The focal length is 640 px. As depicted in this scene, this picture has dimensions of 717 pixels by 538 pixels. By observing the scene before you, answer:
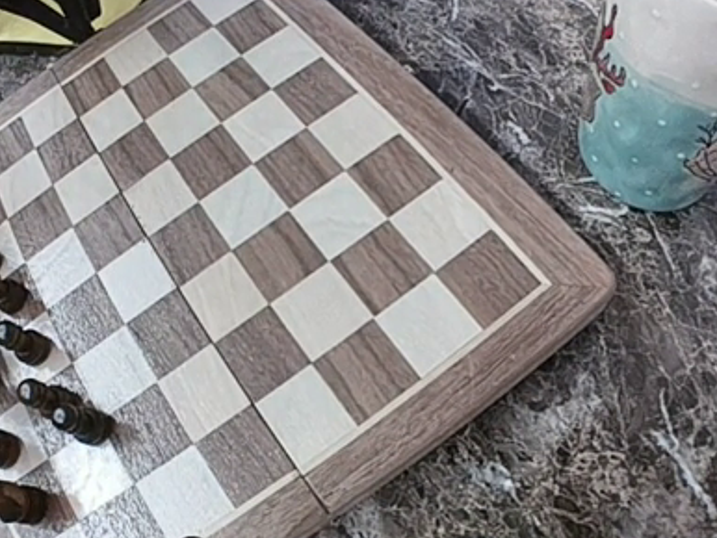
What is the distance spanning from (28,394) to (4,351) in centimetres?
5.1

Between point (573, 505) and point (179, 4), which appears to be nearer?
point (573, 505)

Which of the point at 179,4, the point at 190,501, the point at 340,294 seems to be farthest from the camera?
the point at 179,4

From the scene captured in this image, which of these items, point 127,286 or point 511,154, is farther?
point 511,154

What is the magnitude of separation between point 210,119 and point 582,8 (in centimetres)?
22.5

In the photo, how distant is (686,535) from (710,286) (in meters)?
0.113

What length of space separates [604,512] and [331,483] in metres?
0.112

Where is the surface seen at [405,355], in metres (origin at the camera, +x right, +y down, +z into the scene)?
(0.018, 0.033, 0.240)

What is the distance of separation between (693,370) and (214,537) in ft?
0.691

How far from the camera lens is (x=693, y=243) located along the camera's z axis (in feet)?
0.906

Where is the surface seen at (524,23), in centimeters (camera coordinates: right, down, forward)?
(9.7, -14.0, 33.9)

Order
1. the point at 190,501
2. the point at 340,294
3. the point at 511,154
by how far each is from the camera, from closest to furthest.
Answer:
1. the point at 190,501
2. the point at 340,294
3. the point at 511,154

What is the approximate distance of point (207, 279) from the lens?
0.263 meters

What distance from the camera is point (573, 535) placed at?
232 millimetres

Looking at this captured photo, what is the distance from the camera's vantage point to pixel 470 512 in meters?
0.240

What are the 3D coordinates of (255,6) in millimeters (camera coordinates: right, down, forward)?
(-55, -142, 322)

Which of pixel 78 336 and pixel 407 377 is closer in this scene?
pixel 407 377

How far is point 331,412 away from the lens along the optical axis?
235 mm

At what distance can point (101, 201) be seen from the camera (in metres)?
0.285

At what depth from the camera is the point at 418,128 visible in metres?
0.278

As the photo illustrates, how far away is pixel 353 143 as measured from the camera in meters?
0.279

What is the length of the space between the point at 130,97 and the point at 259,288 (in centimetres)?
13.4

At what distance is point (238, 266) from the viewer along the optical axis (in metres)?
0.263
